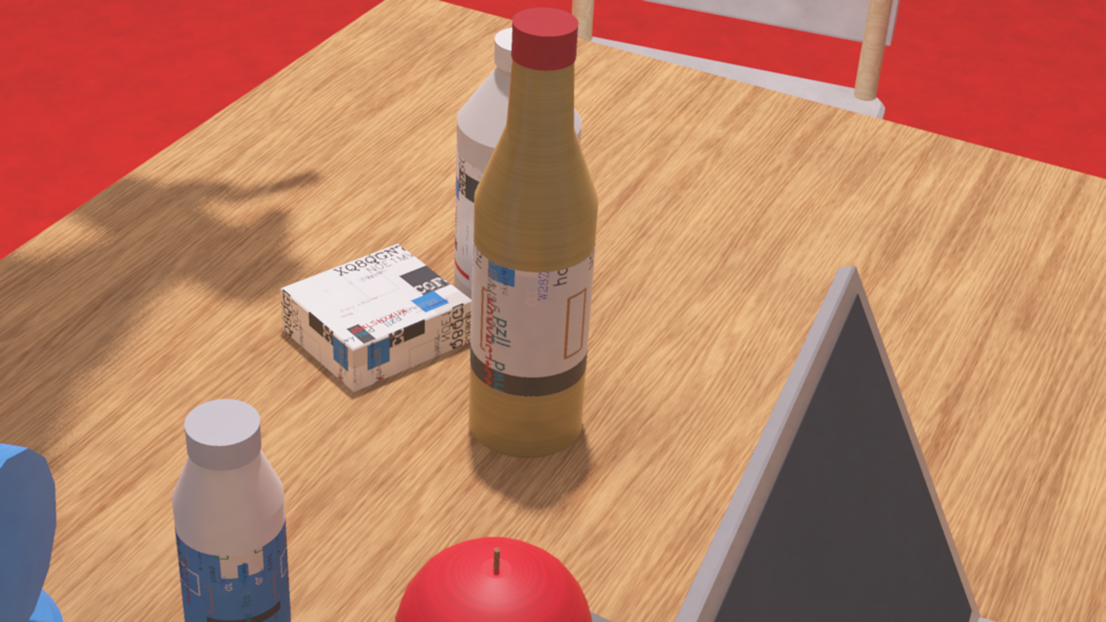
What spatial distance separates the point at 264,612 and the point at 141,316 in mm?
290

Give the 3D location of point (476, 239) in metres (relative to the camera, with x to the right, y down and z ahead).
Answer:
(-0.037, -0.035, 0.820)

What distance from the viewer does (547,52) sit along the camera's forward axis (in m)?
0.76

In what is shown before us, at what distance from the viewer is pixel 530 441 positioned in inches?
34.13

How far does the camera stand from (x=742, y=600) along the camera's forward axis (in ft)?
1.85

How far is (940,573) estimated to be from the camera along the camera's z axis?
0.74 m

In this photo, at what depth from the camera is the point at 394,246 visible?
38.45 inches

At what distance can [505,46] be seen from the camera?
0.90m

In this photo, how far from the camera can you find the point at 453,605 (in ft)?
2.24

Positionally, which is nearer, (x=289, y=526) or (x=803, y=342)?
(x=289, y=526)

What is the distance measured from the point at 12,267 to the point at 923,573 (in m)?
0.56

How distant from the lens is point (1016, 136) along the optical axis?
3046 mm

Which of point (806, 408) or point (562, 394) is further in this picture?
point (562, 394)

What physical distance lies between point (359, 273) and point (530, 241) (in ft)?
0.60

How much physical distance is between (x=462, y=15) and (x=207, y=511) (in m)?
0.69

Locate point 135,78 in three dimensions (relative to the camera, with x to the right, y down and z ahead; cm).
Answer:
(-75.4, -42.0, 306.6)

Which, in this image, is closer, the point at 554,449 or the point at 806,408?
the point at 806,408
